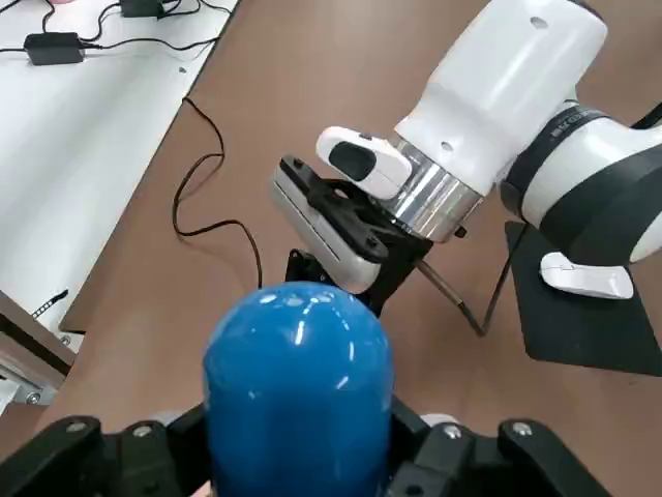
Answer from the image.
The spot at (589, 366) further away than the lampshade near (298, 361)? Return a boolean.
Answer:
True
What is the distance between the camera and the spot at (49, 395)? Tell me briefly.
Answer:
Around 38 cm.
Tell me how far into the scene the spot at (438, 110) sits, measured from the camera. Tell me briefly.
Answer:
27 cm.
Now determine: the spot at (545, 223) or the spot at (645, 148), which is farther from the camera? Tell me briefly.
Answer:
The spot at (545, 223), I'd say.
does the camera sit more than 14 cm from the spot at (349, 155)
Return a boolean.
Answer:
True
